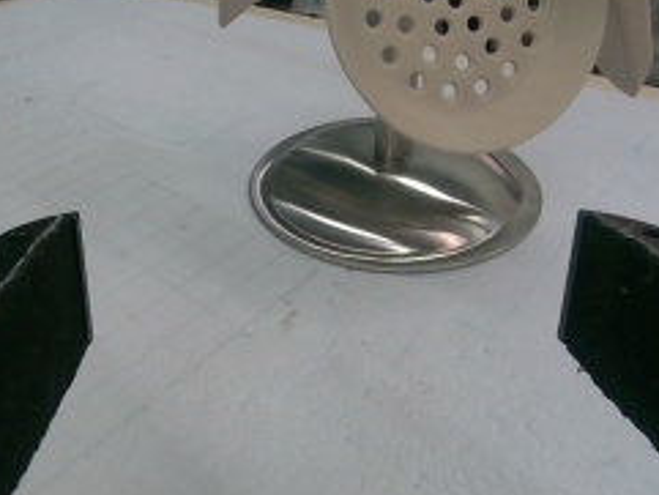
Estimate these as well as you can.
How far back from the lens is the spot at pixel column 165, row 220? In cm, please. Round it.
29 cm
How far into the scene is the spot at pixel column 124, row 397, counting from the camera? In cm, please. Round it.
21 cm
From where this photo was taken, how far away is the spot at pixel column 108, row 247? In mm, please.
274 mm
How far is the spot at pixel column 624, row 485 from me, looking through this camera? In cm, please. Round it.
19 cm
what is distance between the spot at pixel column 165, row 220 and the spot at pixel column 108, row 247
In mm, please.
32 mm
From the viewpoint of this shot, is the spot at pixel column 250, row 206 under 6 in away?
no
